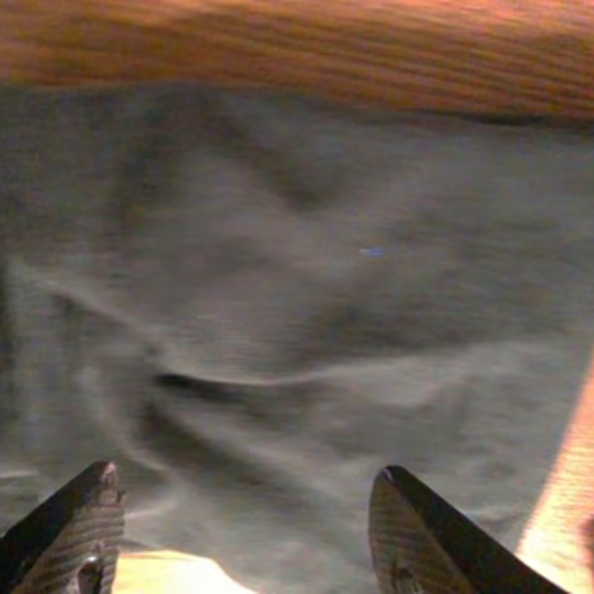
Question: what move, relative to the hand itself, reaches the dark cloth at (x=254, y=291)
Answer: right: 0.3 centimetres; up: 0.8 centimetres; forward: 7.0 centimetres

